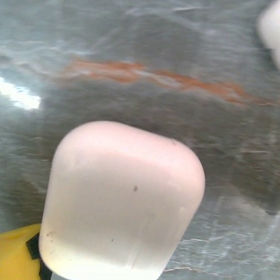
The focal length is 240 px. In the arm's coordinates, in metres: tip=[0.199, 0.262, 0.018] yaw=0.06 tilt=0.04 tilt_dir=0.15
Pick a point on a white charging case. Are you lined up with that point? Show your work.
White charging case: pixel (119, 205)
Spot straight below the gripper: (175, 234)
Error right in the picture ≈ -0.015 m
Error up in the picture ≈ 0.029 m
Picture right, in the arm's axes = (cos(yaw), sin(yaw)) = (cos(0.06), sin(0.06)) = (0.998, 0.060)
Picture up, in the arm's axes = (-sin(yaw), cos(yaw)) = (-0.060, 0.998)
Move = error right * picture right + error up * picture up = -0.015 * (0.998, 0.060) + 0.029 * (-0.060, 0.998) = (-0.017, 0.028) m
Target = tip + move = (0.199, 0.262) + (-0.017, 0.028) = (0.182, 0.290) m
Distance to move = sqrt((-0.017)^2 + 0.028^2) = 0.033 m
Lined up (within 0.02 m)? 0.033 >= 0.02, so no
